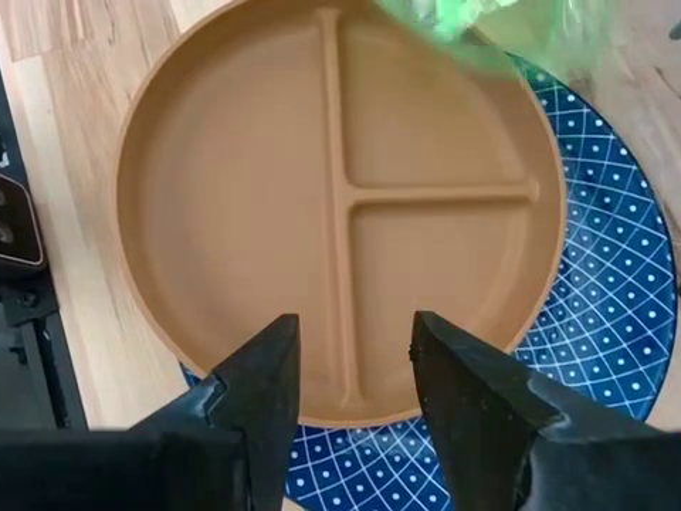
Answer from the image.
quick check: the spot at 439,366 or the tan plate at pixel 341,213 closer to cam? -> the spot at 439,366
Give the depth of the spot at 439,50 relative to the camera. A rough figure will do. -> 20 cm
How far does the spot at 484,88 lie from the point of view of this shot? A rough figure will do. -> 21 cm
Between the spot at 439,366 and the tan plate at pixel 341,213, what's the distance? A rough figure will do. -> 11 cm
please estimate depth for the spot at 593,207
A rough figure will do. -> 21 cm
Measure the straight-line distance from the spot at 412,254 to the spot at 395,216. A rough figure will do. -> 2 cm
